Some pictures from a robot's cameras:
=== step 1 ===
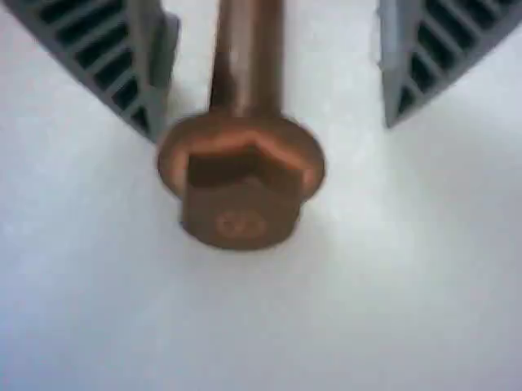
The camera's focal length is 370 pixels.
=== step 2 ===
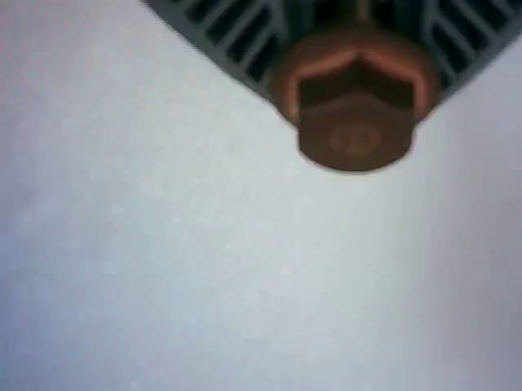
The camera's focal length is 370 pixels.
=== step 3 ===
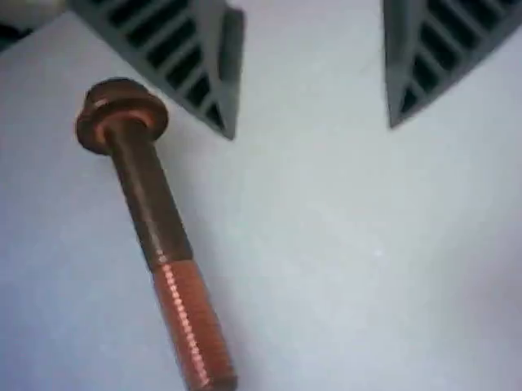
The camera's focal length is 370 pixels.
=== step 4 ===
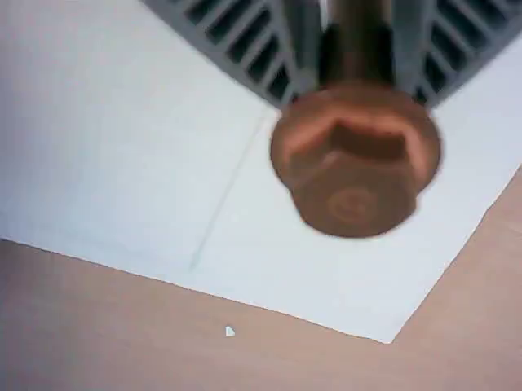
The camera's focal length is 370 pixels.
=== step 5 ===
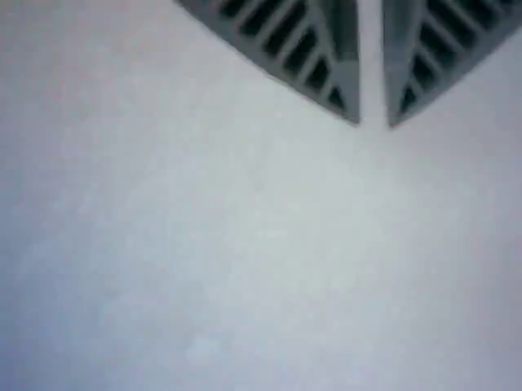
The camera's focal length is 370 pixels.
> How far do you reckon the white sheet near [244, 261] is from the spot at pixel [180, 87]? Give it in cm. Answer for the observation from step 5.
approximately 9.0 cm
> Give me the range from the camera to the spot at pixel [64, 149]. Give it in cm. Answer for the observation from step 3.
approximately 17.7 cm
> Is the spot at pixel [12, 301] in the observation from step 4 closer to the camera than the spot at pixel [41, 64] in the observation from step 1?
no
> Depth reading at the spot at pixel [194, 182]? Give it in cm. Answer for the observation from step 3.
approximately 19.2 cm
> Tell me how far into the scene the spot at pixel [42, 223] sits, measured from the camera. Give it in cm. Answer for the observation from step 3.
approximately 20.1 cm
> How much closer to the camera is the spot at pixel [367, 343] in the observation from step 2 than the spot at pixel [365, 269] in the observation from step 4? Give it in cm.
14.6 cm
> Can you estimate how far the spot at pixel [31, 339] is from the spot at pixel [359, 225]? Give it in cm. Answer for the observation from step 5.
approximately 14.8 cm
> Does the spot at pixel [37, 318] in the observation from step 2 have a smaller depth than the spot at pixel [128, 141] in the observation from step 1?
no
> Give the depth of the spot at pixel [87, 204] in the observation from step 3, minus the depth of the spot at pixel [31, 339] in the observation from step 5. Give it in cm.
3.9 cm
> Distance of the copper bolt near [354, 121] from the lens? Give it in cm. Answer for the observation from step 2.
approximately 6.3 cm
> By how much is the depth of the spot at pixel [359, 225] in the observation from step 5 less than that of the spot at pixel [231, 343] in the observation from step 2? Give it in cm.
2.8 cm
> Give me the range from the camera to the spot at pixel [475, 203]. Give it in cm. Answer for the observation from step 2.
approximately 16.8 cm
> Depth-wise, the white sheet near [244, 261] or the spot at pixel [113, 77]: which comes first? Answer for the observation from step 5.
the white sheet near [244, 261]
